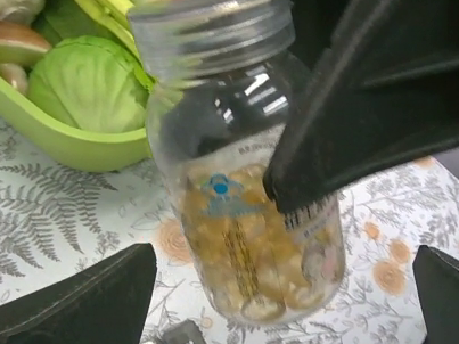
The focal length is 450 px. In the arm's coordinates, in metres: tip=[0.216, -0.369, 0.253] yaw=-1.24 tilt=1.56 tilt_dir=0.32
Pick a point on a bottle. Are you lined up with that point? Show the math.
Bottle: pixel (213, 42)
Spot straight below the gripper: (285, 257)
Offset right in the picture ≈ -0.046 m
Offset up in the picture ≈ 0.008 m
Picture right, in the arm's axes = (cos(yaw), sin(yaw)) = (cos(-1.24), sin(-1.24)) = (0.325, -0.946)
Picture up, in the arm's axes = (-sin(yaw), cos(yaw)) = (0.946, 0.325)
Move = offset right × picture right + offset up × picture up = -0.046 × (0.325, -0.946) + 0.008 × (0.946, 0.325) = (-0.007, 0.046) m
Goal = tip + move = (0.216, -0.369) + (-0.007, 0.046) = (0.209, -0.323) m
Distance to move = √((-0.007)² + 0.046²) = 0.047 m
Lined up (within 0.02 m)? 0.047 ≥ 0.02, so no
